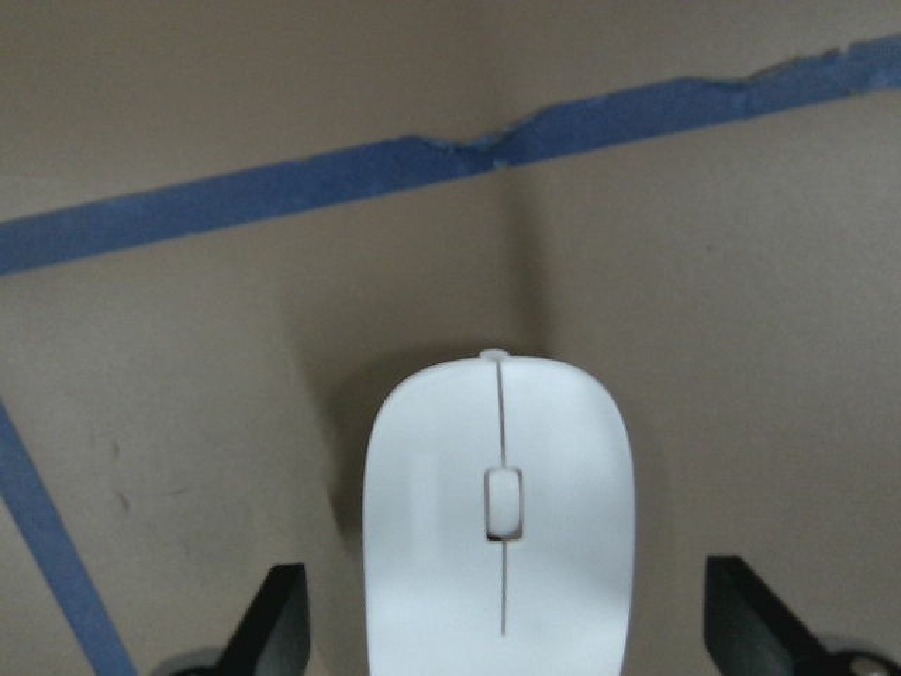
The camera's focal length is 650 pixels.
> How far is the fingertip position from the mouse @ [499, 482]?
I estimate 40 mm.
